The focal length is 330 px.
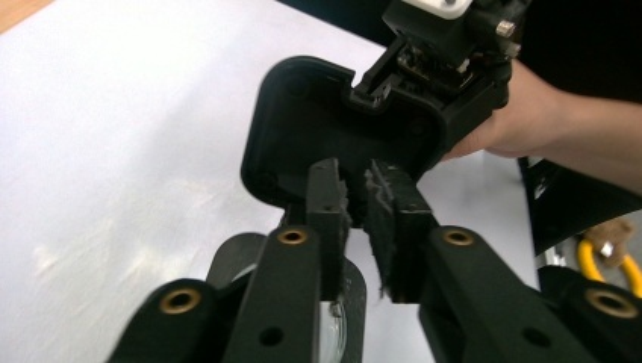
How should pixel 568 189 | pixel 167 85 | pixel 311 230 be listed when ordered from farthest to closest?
pixel 568 189 > pixel 167 85 > pixel 311 230

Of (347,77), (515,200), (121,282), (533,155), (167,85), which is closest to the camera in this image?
(347,77)

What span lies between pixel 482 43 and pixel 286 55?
9.63 inches

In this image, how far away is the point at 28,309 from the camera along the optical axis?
181 millimetres

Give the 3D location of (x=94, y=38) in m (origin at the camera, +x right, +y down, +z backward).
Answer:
(-0.204, -0.129, -0.293)

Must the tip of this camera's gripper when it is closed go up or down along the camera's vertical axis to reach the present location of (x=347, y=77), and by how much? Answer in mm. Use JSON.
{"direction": "up", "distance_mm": 37}

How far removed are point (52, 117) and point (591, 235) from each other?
5.637 ft

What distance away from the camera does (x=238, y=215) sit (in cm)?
24.7

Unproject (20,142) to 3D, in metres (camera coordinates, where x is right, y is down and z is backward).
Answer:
(-0.209, -0.027, -0.227)

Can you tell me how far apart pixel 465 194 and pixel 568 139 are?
11.2 centimetres

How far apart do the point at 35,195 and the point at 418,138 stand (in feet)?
0.79

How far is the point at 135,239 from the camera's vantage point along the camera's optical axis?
21.7 centimetres

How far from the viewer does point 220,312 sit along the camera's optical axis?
6.2cm

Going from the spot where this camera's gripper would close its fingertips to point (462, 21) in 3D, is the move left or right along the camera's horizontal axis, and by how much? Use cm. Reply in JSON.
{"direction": "right", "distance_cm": 5.5}

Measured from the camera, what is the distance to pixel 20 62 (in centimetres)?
25.9

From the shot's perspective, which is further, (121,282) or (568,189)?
(568,189)

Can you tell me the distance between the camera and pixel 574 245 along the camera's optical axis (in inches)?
52.47

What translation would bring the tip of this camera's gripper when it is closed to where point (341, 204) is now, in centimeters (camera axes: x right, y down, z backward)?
(-0.5, 0.4, 2.8)

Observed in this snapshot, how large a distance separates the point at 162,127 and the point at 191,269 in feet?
0.40

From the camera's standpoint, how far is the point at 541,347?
0.05m

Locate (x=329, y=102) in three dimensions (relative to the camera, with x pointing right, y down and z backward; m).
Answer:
(0.003, -0.030, -0.122)

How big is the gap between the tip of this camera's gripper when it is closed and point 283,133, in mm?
39

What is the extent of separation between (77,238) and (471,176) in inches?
13.52

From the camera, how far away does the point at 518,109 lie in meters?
0.20

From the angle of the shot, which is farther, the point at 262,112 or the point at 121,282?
the point at 121,282

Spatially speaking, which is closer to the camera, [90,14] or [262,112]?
[262,112]

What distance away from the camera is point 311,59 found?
0.358 feet
